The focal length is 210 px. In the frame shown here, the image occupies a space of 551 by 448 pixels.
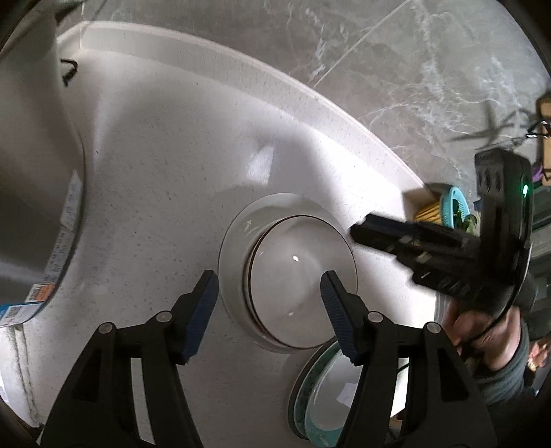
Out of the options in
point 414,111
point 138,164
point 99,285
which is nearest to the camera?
point 99,285

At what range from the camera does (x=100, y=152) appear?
21.7 centimetres

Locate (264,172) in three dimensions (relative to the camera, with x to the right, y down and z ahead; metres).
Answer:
(-0.009, -0.081, 0.339)

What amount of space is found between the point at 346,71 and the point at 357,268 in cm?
38.1

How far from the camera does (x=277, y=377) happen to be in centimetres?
25.1

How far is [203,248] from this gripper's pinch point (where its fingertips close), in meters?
0.152

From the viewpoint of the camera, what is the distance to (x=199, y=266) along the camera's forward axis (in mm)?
249

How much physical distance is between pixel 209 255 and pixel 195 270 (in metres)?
0.027

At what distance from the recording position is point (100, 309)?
0.565 feet

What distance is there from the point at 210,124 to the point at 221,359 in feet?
1.159

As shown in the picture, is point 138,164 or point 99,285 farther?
point 138,164

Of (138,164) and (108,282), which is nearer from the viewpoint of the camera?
(108,282)

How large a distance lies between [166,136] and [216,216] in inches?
5.83

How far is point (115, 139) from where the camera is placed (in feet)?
0.763

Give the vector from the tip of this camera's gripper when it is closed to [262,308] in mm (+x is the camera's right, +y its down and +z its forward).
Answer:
(-8, 52, 70)

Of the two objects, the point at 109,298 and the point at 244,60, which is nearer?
the point at 109,298

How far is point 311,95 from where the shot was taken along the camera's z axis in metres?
0.372

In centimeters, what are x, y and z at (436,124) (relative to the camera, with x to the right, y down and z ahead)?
(38.7, -22.7, 34.4)

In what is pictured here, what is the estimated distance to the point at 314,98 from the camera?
1.230 ft

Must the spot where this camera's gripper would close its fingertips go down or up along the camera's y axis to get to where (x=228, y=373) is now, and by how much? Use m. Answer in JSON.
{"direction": "down", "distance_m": 0.165}

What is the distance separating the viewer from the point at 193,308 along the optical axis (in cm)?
8.0

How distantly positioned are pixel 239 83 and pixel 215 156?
18.0 cm

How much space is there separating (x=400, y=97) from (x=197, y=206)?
1.431 ft

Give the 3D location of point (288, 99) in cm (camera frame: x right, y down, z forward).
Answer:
(3.7, -25.2, 38.7)

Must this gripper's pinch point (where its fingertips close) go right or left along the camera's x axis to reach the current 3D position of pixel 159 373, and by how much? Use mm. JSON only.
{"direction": "left", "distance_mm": 34}

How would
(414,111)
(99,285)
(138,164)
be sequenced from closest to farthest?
(99,285) < (138,164) < (414,111)

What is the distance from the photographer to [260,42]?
269mm
